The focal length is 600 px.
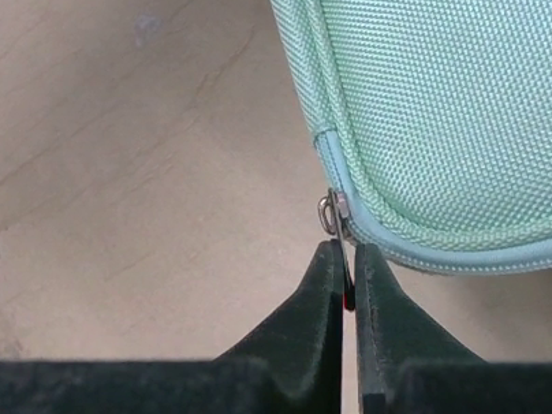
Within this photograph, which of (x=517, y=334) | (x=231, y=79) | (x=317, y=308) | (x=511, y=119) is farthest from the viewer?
(x=231, y=79)

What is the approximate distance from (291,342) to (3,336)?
0.947 ft

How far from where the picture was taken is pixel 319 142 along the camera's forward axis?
17.0 cm

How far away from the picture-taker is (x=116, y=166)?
0.31 meters

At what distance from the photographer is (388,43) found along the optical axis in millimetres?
165

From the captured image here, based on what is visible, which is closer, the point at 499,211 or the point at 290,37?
the point at 499,211

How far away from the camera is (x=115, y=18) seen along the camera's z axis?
313 mm

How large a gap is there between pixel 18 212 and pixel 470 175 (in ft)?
0.85

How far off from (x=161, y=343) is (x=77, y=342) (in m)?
0.05

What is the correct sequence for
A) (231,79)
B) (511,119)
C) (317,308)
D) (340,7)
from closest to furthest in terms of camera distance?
(317,308) → (511,119) → (340,7) → (231,79)

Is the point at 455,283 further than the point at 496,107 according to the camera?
Yes

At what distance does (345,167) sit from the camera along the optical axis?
0.17 m

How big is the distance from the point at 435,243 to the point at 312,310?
0.06 meters

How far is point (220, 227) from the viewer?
277mm

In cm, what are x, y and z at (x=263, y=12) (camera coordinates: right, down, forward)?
(-0.5, -9.0, 27.5)

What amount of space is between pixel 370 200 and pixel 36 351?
22.9cm

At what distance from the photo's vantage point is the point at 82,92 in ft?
1.05

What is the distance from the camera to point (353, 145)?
0.17 m

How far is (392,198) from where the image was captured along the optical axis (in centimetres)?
16.2

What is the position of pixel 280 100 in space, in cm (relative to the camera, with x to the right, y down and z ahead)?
(0.3, -4.8, 26.8)

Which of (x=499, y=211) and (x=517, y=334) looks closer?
(x=499, y=211)

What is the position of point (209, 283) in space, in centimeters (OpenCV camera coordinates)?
(-2.9, 3.5, 27.8)

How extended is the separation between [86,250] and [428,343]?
25.4 cm
